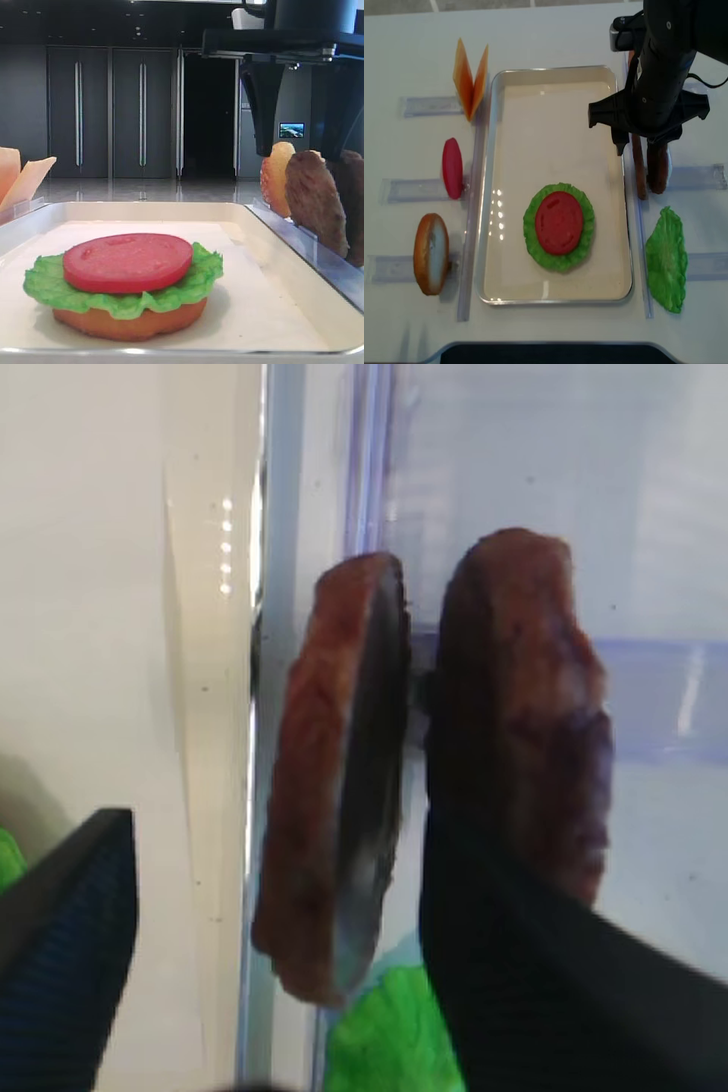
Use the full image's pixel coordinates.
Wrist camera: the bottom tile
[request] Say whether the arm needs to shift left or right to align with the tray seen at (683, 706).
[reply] right
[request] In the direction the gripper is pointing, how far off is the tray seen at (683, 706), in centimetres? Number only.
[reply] 8.5
